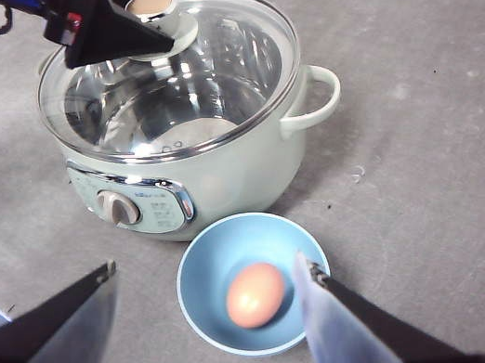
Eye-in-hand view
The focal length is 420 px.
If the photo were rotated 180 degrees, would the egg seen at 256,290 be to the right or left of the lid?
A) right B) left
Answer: B) left
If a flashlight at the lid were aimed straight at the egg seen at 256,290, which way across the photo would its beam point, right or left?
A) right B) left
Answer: A) right
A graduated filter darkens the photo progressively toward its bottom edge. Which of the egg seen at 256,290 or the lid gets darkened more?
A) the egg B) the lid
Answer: A) the egg
